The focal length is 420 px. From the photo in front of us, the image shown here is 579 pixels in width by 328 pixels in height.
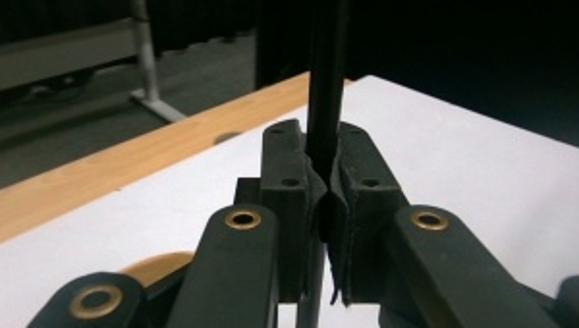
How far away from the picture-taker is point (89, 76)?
2.097 m

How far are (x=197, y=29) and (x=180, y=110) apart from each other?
847 mm

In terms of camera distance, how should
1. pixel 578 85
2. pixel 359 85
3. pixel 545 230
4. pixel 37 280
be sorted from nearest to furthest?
1. pixel 37 280
2. pixel 545 230
3. pixel 359 85
4. pixel 578 85

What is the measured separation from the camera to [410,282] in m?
0.068

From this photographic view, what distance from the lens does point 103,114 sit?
1848 mm

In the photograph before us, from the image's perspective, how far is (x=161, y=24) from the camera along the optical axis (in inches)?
91.89

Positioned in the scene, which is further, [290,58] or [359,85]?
[290,58]

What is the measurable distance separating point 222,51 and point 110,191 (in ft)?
7.764

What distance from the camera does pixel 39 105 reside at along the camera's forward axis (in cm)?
188.9

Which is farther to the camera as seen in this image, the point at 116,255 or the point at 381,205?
the point at 116,255

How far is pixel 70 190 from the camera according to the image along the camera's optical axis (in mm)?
393

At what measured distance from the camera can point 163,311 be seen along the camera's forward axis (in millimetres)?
66

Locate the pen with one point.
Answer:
[327,58]

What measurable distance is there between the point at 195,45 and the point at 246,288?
9.143ft

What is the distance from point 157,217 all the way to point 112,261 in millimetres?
54

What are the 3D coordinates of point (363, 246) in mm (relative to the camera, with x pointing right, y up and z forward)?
(15, -16, 83)

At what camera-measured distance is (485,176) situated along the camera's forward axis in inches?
16.70

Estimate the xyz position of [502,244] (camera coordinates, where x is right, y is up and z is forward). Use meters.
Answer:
(0.174, -0.066, 0.343)
